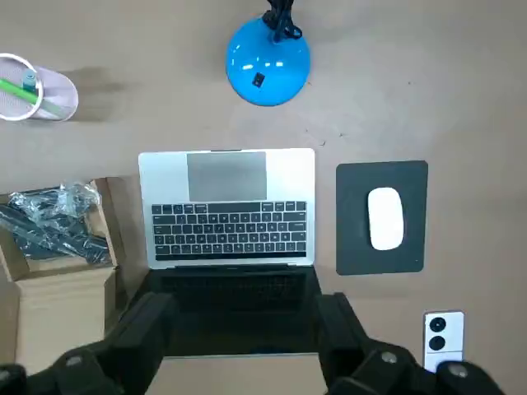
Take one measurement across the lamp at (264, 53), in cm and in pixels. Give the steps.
Physical size ≈ 13.8 cm
Edges: (253, 20), (282, 103)
Apparent size = √((282 − 253)² + (103 − 20)²) = 88 px
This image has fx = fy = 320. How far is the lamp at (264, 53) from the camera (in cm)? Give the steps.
Depth = focal length × physical size ÷ apparent size = 320 × 13.8 ÷ 88 = 50.2 cm
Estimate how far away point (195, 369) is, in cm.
62.8
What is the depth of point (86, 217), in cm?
56.4
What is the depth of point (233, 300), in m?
0.49
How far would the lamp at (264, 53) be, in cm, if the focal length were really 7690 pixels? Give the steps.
Depth = focal length × physical size ÷ apparent size = 7690 × 13.8 ÷ 88 = 1205.9 cm
